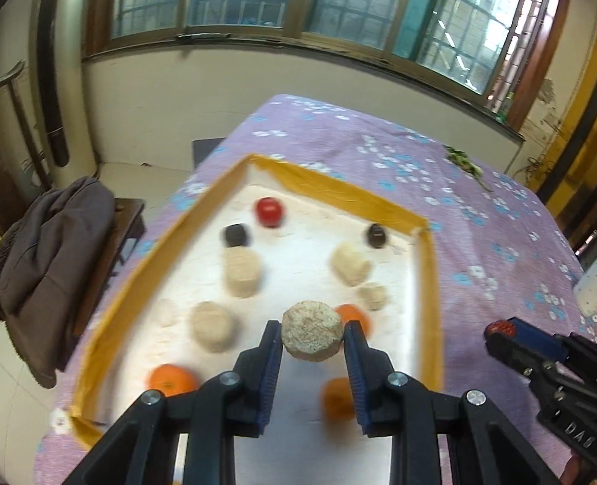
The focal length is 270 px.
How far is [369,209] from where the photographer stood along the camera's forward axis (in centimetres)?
30.1

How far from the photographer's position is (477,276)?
0.272 meters

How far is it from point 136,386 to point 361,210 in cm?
28.6

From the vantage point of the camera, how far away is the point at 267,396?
75 mm

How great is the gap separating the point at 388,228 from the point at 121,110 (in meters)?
1.747

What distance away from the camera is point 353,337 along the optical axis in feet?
0.333

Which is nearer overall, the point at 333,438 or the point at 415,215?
the point at 333,438

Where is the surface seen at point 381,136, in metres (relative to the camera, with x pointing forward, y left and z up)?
(0.535, -0.180, 0.237)

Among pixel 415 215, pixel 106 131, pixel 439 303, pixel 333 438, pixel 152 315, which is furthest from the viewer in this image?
pixel 106 131

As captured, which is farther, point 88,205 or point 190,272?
point 88,205

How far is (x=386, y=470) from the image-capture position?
0.132 meters

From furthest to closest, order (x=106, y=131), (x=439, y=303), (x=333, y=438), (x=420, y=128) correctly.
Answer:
(x=106, y=131)
(x=420, y=128)
(x=439, y=303)
(x=333, y=438)

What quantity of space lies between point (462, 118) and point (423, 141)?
803 millimetres

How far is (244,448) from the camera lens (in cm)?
13.2

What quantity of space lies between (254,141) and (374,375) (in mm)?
404

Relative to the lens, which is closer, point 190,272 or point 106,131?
point 190,272

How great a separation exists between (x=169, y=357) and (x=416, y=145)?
63.6cm

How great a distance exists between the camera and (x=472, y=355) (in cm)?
21.1

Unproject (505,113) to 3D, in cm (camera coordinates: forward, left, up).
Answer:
(100.4, -112.3, 74.4)

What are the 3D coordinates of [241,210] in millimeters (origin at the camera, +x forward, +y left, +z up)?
(283, 62, 35)

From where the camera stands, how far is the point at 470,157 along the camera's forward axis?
0.639 m

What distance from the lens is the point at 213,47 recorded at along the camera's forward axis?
1010mm

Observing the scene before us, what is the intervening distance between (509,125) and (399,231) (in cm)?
140.4
